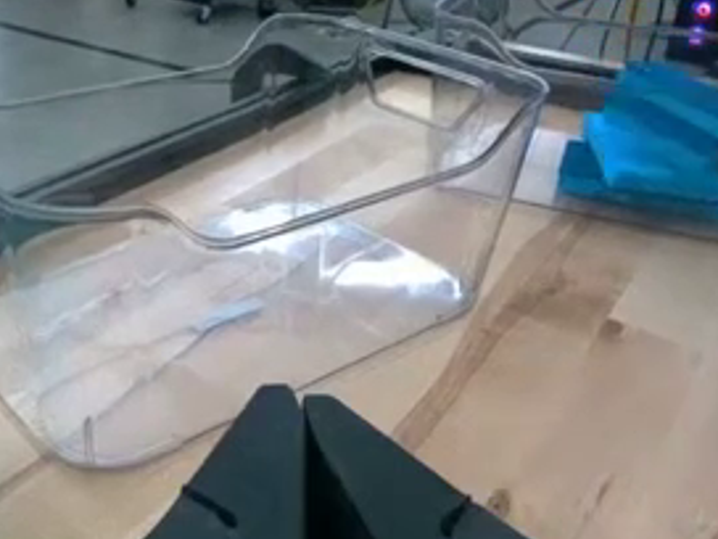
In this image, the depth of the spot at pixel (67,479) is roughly 29.8 cm.
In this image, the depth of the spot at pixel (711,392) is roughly 40.1 cm.
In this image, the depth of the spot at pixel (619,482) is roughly 33.9 cm.
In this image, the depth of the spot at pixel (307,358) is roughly 38.0 cm.
